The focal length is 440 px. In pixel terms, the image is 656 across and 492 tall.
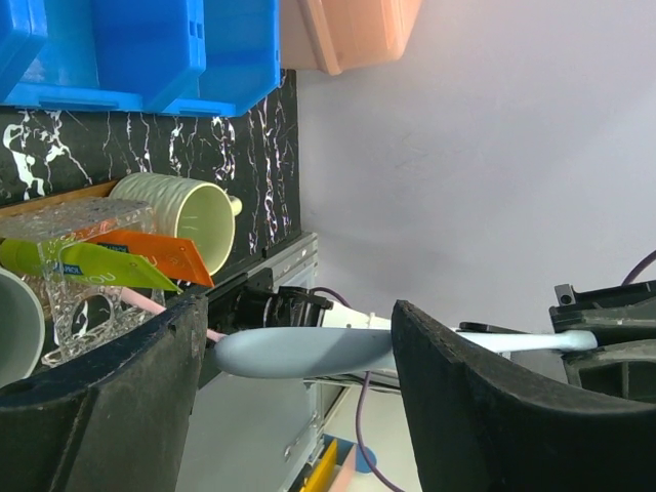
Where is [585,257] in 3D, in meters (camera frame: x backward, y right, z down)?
(-0.732, 0.414, 0.019)

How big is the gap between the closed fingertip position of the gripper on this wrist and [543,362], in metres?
0.13

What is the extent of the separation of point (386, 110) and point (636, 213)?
0.42 meters

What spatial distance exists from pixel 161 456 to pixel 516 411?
78 mm

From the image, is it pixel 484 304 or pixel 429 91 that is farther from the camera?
pixel 484 304

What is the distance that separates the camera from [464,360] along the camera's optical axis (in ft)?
0.29

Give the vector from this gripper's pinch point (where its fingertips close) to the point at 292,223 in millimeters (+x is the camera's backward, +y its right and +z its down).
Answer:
(-697, -58, -61)

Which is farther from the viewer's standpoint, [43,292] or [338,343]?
[43,292]

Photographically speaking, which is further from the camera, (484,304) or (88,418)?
(484,304)

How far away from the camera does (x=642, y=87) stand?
0.64m

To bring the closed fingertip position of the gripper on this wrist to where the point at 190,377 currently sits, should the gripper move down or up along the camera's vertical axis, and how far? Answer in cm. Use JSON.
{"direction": "down", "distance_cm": 1.8}

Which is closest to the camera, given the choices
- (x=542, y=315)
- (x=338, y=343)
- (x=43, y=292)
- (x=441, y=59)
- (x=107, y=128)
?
(x=338, y=343)

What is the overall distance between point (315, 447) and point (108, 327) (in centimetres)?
89.2

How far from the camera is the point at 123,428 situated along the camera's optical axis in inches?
3.08

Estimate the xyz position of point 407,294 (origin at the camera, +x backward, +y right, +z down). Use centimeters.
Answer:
(-88.7, 15.6, 9.6)

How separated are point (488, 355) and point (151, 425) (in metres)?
0.07

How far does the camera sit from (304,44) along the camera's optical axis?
0.63m

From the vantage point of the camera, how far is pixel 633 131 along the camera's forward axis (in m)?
0.66

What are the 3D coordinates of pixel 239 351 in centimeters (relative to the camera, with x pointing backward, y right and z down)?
(-12.5, -2.5, 3.0)

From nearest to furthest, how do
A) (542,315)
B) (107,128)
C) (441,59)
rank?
(107,128), (441,59), (542,315)

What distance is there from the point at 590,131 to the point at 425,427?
0.71m

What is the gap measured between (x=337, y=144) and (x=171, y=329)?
760 millimetres

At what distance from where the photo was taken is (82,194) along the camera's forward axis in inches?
14.95

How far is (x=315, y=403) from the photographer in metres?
1.06

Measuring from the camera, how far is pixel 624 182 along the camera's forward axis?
67.8 centimetres

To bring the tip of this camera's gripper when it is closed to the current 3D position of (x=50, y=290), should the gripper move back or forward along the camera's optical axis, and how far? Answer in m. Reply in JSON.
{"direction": "forward", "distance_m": 0.126}

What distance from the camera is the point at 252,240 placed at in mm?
714
